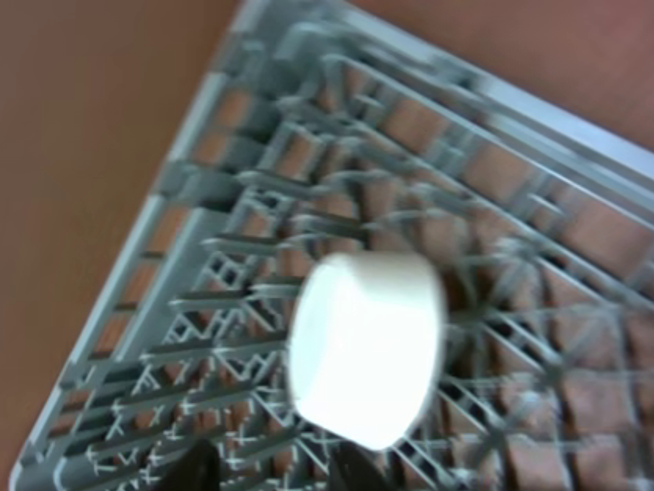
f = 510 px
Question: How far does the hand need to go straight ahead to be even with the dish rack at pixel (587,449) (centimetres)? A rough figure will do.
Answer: 16 centimetres

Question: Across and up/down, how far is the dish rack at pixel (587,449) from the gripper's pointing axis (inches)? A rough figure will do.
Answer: right 7 inches, then down 6 inches

